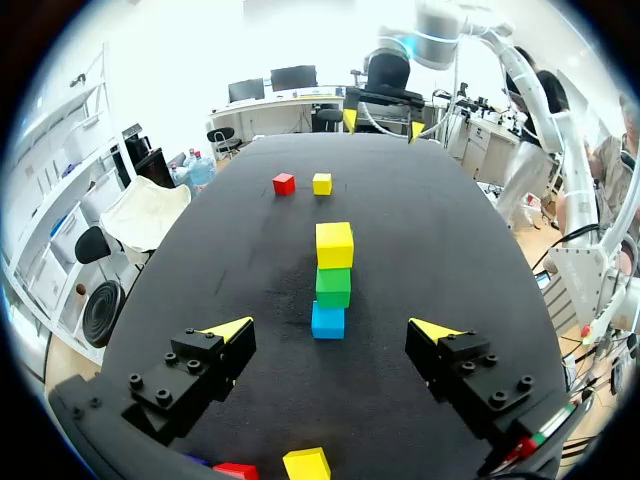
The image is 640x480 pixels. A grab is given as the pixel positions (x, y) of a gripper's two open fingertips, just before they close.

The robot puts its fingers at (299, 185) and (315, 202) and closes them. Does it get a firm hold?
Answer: No

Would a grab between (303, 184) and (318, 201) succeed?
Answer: No

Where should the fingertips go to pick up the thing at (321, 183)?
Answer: [[309, 187], [336, 189]]

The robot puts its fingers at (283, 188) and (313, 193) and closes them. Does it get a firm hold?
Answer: No

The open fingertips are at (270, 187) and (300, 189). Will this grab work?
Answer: Yes

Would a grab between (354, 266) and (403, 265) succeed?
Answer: No

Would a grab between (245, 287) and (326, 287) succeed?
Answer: No

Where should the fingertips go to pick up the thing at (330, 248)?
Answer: [[295, 267], [374, 263]]

